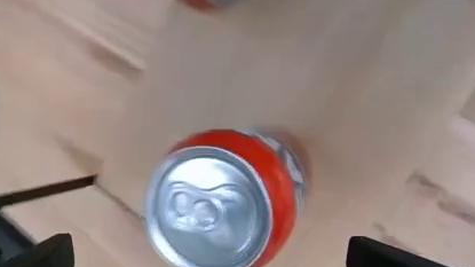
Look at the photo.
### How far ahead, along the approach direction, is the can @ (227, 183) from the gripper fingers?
53mm

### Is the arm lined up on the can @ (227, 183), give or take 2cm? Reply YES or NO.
YES

